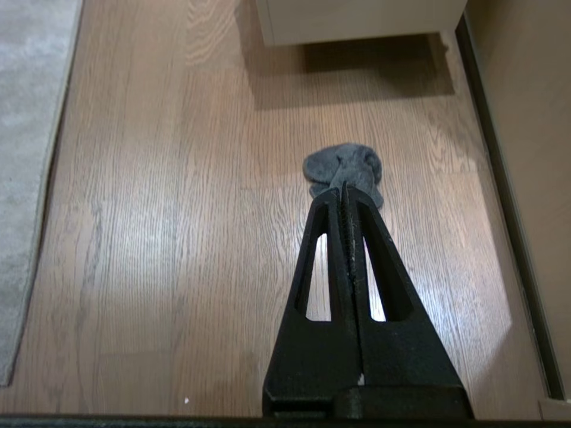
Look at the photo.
How far off is the floor at pixel [166, 238] from the cloth at pixel [341, 166] in inches? Round it. Format: JSON
Answer:
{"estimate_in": 14}
I want to know how far the spot at [290, 154] is from the spot at [132, 151]. Use inches. Round it. Format: JSON
Answer:
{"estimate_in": 13}
From this vantage point, how far off is the cloth at pixel [341, 166] in inches? Round it. Format: JSON
Answer:
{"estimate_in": 27}
